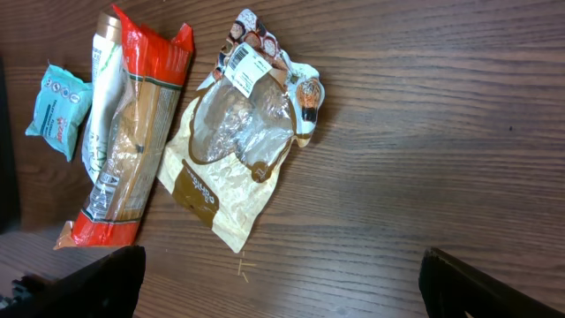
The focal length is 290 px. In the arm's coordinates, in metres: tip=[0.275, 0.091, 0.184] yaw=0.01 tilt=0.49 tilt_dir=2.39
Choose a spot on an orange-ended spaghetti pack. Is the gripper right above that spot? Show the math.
Orange-ended spaghetti pack: at (132, 151)
Going straight down, the gripper lands at: (354, 176)
Offset right in the picture ≈ -0.244 m
Offset up in the picture ≈ 0.018 m
Picture right, in the arm's axes = (cos(yaw), sin(yaw)) = (cos(0.01), sin(0.01)) = (1.000, 0.010)
Picture up, in the arm's axes = (-sin(yaw), cos(yaw)) = (-0.010, 1.000)
Move = offset right × picture right + offset up × picture up = -0.244 × (1.000, 0.010) + 0.018 × (-0.010, 1.000) = (-0.244, 0.016) m
Target = tip + move = (0.275, 0.091) + (-0.244, 0.016) = (0.031, 0.107) m
Length of the move = √((-0.244)² + 0.016²) = 0.245 m
Lined up (within 0.02 m)? 0.245 ≥ 0.02, so no
